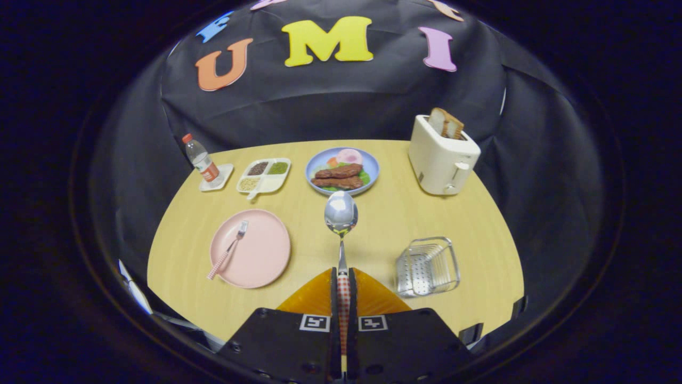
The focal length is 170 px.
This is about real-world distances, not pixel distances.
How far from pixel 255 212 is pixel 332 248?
0.207 meters

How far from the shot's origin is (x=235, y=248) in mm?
320

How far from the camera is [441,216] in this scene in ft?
1.244

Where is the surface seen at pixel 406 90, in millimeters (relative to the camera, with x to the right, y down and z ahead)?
(246, -489, 532)

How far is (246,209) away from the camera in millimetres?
410

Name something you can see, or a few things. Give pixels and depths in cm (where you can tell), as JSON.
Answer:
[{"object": "cream toaster", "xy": [442, 157], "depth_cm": 33.1}, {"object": "small white square dish", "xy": [223, 176], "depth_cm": 49.3}, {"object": "fork", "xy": [226, 253], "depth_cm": 29.0}, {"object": "tabletop", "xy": [384, 214], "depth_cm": 38.9}, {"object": "white divided tray", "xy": [265, 175], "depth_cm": 47.5}, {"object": "wire cutlery holder", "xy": [428, 266]}]

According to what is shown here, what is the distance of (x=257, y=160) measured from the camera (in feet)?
1.840

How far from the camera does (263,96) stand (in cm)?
53.3

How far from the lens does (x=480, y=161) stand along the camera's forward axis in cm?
72.8

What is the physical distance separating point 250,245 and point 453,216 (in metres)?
0.498

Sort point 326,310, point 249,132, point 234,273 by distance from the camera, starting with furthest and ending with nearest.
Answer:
point 249,132 > point 234,273 > point 326,310

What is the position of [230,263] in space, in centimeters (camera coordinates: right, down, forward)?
(-26.0, 17.5, 29.3)

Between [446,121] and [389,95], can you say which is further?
[389,95]

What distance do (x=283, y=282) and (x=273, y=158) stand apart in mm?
467

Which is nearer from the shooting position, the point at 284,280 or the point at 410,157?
the point at 284,280

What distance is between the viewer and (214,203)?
1.393 feet

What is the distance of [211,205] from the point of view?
1.377ft

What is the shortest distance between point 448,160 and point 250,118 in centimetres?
78.0
